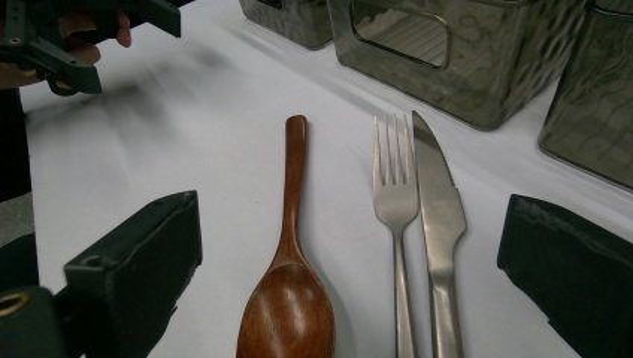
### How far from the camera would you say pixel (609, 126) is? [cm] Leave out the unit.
14.3

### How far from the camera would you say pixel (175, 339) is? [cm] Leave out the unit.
15.5

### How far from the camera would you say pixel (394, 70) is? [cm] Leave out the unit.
22.6

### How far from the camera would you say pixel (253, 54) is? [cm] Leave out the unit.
32.7

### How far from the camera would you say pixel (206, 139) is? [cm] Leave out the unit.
25.3

